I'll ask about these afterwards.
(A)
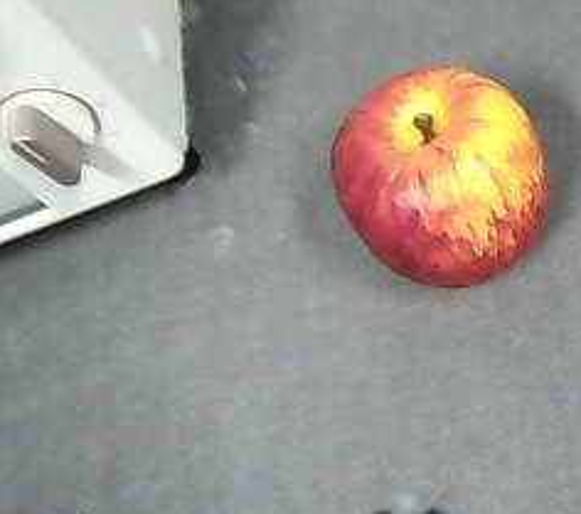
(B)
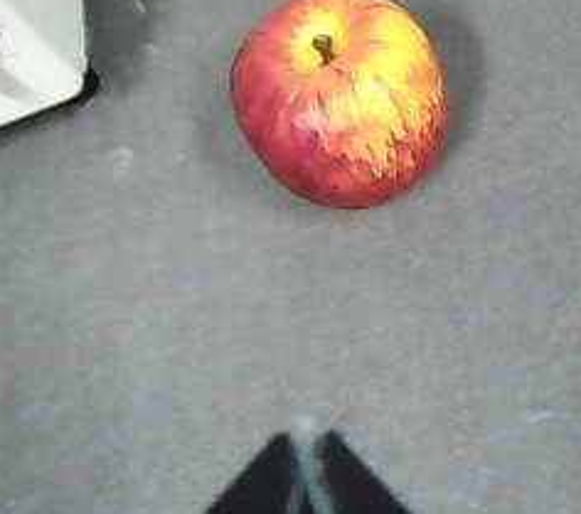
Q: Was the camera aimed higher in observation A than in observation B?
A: yes
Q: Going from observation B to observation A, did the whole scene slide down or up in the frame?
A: down
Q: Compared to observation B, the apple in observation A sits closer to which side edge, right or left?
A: right
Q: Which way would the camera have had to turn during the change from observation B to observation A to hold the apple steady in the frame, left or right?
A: right
